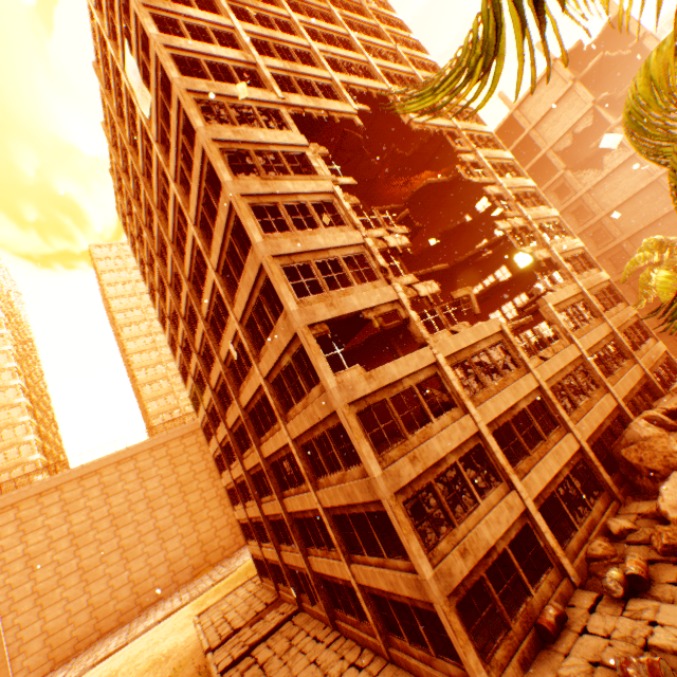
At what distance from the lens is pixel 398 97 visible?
23375 millimetres

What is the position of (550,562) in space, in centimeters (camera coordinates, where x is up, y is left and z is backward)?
(-769, -729, -1163)

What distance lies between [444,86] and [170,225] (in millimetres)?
22451

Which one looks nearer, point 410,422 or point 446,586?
point 446,586

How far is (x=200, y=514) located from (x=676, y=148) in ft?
177

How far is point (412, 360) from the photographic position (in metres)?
13.0

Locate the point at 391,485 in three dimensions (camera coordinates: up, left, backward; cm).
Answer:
(-447, -163, -1032)

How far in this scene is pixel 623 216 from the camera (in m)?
33.4

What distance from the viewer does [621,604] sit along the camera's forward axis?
32.6ft

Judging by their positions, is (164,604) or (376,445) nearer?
(376,445)

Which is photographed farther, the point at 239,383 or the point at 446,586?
the point at 239,383

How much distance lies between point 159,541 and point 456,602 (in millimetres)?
45596

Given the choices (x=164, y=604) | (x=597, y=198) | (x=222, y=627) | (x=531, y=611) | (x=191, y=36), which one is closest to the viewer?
(x=531, y=611)

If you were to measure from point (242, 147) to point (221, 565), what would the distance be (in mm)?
47232

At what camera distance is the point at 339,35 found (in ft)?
80.2

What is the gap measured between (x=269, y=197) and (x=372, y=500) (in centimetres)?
1211

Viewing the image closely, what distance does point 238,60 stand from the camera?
17359 mm

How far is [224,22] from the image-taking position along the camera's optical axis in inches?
725

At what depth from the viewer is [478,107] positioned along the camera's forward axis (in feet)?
8.93

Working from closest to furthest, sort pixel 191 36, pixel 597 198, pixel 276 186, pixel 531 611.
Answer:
pixel 531 611
pixel 276 186
pixel 191 36
pixel 597 198

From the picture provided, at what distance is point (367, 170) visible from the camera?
25.6 m

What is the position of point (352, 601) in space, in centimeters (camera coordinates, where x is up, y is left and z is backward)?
(-1132, -62, -1458)

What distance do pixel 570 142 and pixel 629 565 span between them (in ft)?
131
